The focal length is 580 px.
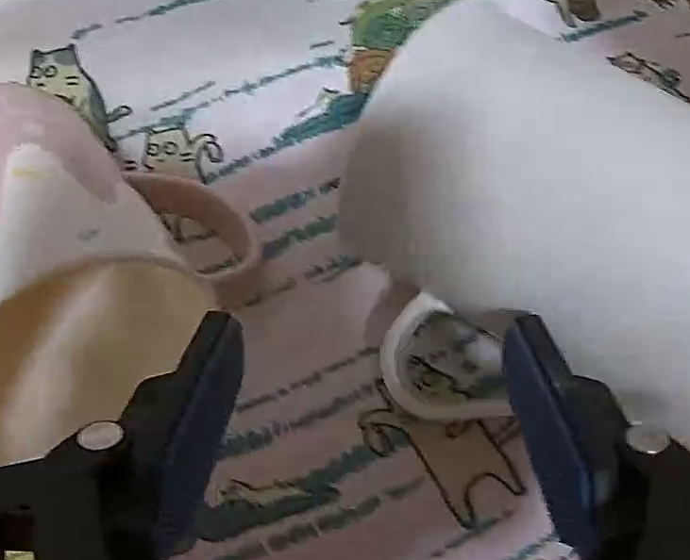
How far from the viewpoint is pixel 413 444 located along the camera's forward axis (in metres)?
0.159

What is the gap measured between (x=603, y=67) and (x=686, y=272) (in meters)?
0.054

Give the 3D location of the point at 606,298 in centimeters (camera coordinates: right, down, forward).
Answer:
(5.3, 0.5, 10.9)

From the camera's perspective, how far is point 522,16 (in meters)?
0.249

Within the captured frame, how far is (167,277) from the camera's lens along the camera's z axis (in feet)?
0.454

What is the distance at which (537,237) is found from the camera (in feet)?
0.379

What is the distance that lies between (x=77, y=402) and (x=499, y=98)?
138 mm

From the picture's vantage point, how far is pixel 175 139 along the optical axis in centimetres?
22.1

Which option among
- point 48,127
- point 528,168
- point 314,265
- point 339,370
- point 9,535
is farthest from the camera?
point 314,265

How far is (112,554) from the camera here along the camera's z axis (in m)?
0.061

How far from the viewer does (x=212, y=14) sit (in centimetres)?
18.7

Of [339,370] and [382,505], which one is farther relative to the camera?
[339,370]

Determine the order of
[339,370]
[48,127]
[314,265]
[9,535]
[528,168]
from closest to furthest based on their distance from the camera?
1. [9,535]
2. [528,168]
3. [48,127]
4. [339,370]
5. [314,265]

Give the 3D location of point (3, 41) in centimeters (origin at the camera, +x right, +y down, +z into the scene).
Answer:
(-11.4, -7.3, 15.5)

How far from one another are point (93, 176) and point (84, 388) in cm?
6.2

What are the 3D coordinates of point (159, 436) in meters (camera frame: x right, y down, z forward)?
(-0.027, 0.024, 0.082)

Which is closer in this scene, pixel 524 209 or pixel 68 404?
pixel 524 209

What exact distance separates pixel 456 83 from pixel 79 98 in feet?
0.463

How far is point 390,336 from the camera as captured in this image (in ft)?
0.553

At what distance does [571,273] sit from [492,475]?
6.8 cm

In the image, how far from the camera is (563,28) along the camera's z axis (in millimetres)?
253

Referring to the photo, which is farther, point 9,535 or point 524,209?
point 524,209

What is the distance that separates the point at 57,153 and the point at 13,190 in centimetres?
2.0
